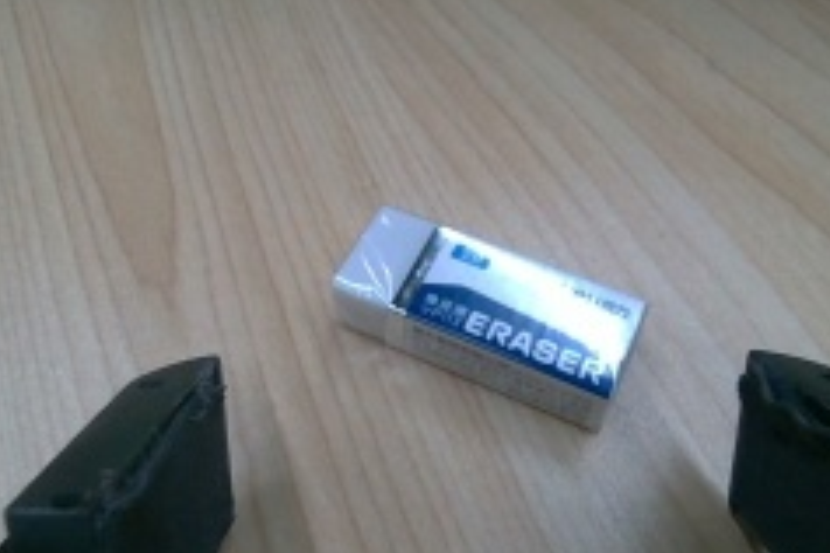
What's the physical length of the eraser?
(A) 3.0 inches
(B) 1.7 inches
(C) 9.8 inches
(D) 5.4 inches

(B)

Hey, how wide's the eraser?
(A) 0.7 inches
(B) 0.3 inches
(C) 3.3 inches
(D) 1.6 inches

(A)

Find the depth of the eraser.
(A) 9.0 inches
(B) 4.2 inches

(B)

